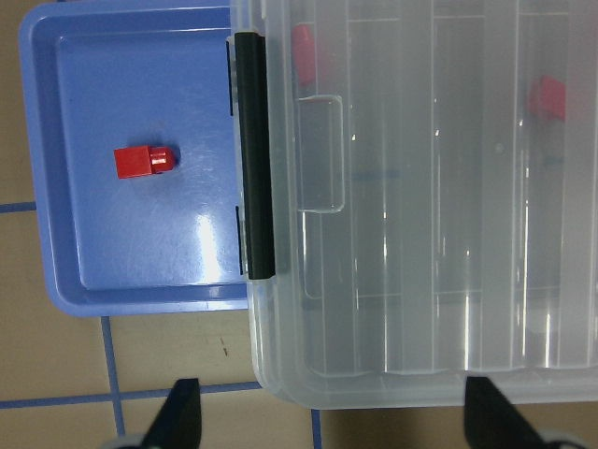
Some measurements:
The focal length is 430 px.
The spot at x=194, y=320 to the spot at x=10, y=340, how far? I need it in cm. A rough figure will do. 22 centimetres
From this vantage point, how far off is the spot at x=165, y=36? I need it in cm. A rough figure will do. 47 centimetres
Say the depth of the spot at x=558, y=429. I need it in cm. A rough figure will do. 52 centimetres
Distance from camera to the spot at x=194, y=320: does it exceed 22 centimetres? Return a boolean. true
